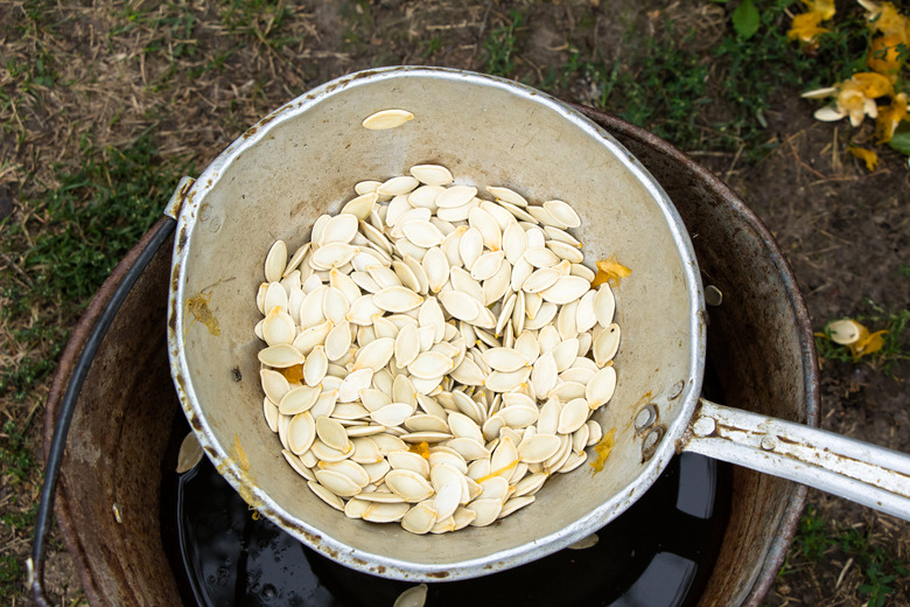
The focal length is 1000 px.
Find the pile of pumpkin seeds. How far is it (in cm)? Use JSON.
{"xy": [436, 350], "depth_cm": 42.1}
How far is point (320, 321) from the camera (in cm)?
42.6
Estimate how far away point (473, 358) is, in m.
0.428
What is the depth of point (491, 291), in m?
0.434
